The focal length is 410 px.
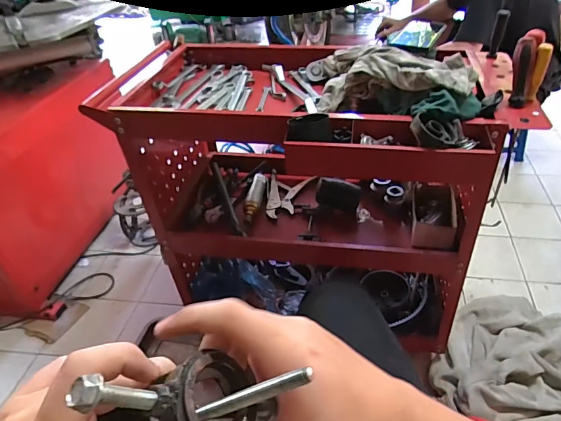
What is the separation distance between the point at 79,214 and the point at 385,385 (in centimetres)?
131.4

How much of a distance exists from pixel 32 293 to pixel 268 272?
2.205 ft

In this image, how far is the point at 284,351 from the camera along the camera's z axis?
8.19 inches

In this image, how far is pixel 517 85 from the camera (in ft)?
2.007

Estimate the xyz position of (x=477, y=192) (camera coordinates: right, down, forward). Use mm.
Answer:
(343, -32, 684)

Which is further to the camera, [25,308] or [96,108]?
[25,308]

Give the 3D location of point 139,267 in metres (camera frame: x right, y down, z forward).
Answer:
(-0.450, 0.183, 1.358)

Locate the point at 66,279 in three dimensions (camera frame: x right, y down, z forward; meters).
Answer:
(-0.671, 0.219, 1.349)

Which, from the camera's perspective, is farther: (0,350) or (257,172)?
(0,350)

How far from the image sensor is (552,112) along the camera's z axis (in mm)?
1819

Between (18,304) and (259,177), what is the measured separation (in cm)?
78.0

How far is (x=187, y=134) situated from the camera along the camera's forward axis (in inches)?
39.59

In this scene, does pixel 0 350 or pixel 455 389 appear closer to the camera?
pixel 455 389

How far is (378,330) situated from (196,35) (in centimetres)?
231.6

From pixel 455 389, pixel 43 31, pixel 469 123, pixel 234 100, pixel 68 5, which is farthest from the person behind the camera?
pixel 68 5

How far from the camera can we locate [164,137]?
904 millimetres

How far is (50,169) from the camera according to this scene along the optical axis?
121.6 cm

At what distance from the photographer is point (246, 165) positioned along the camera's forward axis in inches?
44.55

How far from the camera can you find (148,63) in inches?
34.02

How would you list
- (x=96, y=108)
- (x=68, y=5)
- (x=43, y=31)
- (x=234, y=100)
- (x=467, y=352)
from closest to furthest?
(x=96, y=108) → (x=234, y=100) → (x=467, y=352) → (x=43, y=31) → (x=68, y=5)

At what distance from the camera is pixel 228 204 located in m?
0.991

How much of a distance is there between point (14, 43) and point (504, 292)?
147.1cm

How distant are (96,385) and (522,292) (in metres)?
1.250
